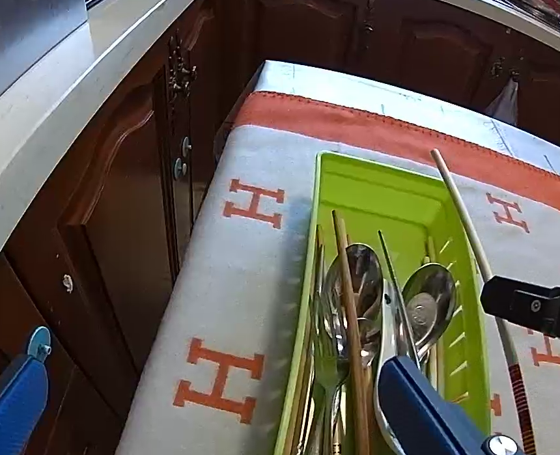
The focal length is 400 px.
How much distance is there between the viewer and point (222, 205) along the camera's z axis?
1.029ft

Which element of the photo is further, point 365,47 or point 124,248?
point 365,47

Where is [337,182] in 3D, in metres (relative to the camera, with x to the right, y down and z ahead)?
(0.047, -0.036, 0.319)

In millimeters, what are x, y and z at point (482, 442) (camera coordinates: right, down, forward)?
(48, 47, 73)

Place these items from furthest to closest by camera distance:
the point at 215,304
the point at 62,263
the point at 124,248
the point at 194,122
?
the point at 194,122
the point at 124,248
the point at 62,263
the point at 215,304

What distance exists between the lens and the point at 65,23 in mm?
290

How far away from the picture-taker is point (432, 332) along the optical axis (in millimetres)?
248

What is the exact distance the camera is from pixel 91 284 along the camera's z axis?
38.2 cm

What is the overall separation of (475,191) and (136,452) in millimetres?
382

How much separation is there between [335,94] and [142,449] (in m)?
0.43

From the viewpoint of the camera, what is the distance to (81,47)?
28.6 centimetres

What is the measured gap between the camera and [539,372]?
0.837ft

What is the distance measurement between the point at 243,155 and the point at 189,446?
0.25 metres

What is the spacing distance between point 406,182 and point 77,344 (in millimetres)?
343

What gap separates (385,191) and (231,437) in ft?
0.71

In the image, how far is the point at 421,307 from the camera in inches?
9.96

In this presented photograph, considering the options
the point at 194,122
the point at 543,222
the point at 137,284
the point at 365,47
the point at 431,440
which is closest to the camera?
the point at 431,440

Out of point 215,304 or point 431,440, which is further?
point 215,304

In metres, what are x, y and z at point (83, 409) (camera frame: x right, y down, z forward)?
(-0.214, 0.205, 0.377)

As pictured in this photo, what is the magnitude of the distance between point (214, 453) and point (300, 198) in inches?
8.25

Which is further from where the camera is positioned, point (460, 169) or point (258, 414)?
point (460, 169)

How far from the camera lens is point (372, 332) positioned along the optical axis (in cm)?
23.1

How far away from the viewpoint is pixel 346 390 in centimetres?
21.3
